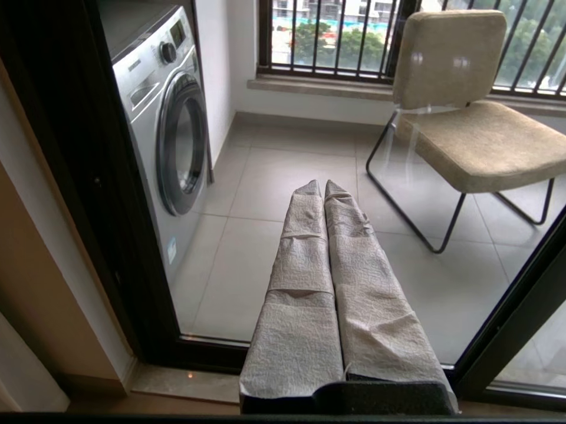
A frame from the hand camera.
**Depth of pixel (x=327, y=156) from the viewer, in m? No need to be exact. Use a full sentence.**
From the viewpoint of this photo, pixel (x=327, y=156) is 1.99 m away.

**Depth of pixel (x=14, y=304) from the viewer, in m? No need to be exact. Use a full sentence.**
From the viewpoint of this photo, pixel (x=14, y=304) is 0.83 m away.

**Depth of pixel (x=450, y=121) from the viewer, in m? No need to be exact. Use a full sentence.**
From the viewpoint of this photo, pixel (x=450, y=121) is 1.60 m away.

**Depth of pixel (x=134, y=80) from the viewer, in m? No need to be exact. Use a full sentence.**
From the viewpoint of this photo, pixel (x=134, y=80) is 0.95 m away.

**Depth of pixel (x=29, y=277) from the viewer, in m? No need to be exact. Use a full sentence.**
From the viewpoint of this photo, pixel (x=29, y=277) is 0.76 m away.

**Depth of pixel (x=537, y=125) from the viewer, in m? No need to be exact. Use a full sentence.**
From the viewpoint of this photo, pixel (x=537, y=125) is 1.57 m away.

